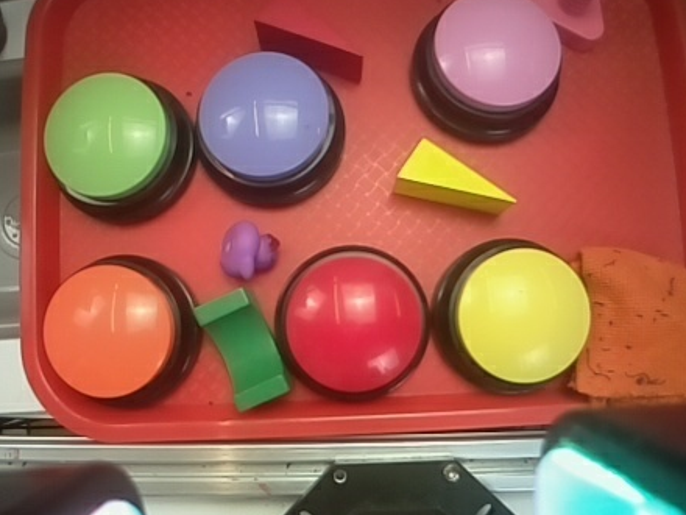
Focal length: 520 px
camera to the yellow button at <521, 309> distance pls Roughly 26.0 cm from the viewpoint.
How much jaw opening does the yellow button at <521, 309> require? It's about 6.9 cm across.
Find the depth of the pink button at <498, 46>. Roughly 27.1 cm.
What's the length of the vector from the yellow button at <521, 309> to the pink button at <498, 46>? They're about 14.3 cm apart.
